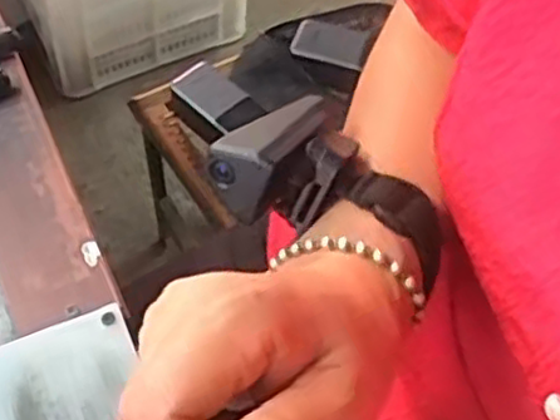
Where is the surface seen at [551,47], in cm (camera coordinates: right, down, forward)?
(7.9, -4.9, 25.2)

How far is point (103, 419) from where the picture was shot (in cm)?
34.7

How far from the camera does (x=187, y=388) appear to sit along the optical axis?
0.729 feet

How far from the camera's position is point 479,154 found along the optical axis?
0.916 ft

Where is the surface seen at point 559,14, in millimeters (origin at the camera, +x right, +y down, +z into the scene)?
(80, -58, 249)

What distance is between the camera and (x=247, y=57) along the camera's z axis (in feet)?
3.016

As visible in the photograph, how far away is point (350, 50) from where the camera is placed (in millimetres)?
890

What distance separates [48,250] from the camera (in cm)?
39.2

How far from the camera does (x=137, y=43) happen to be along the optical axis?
127.6 cm

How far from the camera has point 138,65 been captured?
1317 mm

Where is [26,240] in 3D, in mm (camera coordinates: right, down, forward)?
(-126, 15, 396)

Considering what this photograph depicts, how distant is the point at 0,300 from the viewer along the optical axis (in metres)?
0.380
